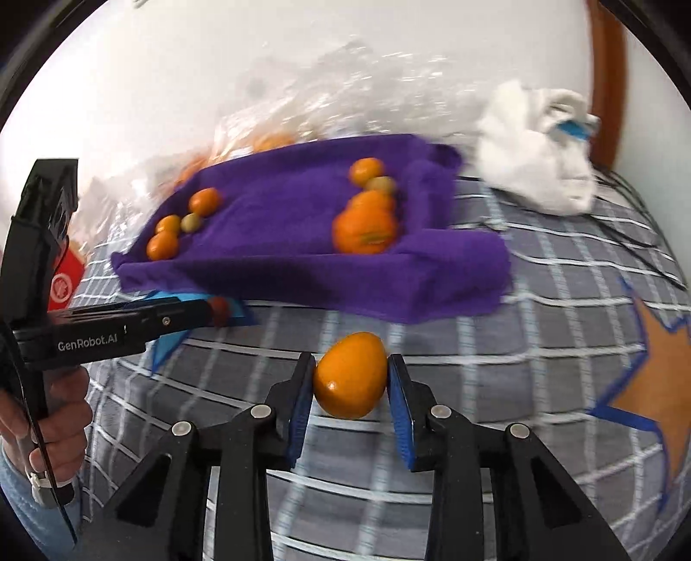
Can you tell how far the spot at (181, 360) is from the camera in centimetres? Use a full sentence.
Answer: Judging by eye, the spot at (181, 360) is 17.4 cm from the camera.
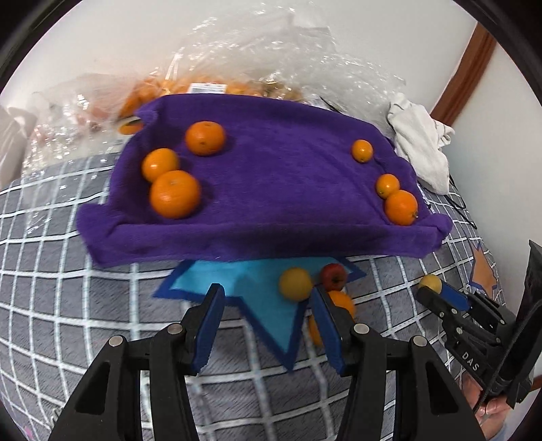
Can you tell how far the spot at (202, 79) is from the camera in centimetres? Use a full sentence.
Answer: Judging by eye, the spot at (202, 79) is 24.1 cm from the camera.
